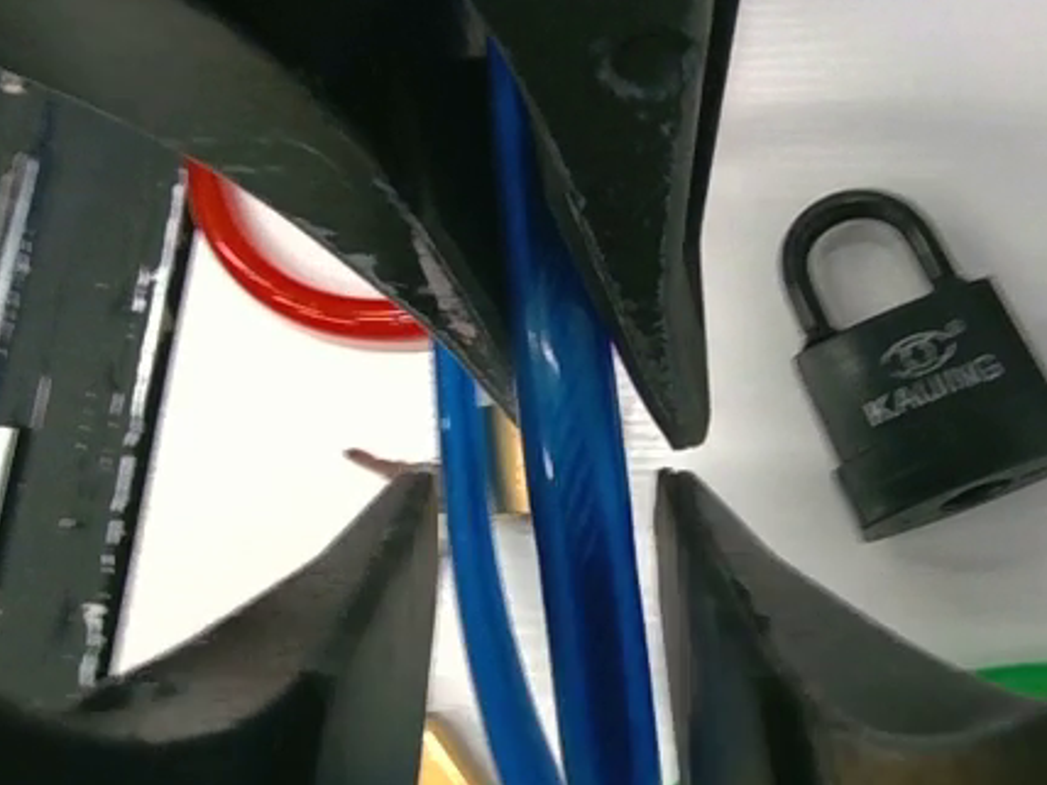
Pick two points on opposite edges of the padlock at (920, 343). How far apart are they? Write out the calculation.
True size ≈ 5.1 cm
Endpoints: (809, 395), (1005, 305)
Size in pixels = sqrt((1005 - 809)^2 + (395 - 305)^2) = 216 px
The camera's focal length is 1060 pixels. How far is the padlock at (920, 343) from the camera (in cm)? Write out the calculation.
Distance from the camera = focal length * true size / size in pixels = 1060 * 5.1 / 216 = 25.0 cm
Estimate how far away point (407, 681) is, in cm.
11.4
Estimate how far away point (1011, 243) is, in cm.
27.9
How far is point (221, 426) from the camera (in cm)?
32.6
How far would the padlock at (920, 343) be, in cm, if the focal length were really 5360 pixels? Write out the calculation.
Distance from the camera = focal length * true size / size in pixels = 5360 * 5.1 / 216 = 126.6 cm
